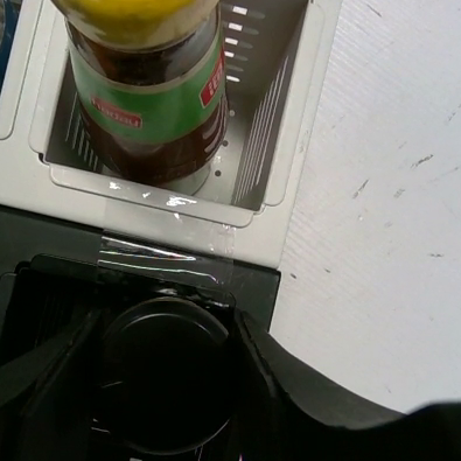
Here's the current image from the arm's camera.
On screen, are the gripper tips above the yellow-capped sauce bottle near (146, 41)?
no
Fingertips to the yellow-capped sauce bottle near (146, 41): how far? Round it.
9 centimeters
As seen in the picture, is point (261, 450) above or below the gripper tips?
below
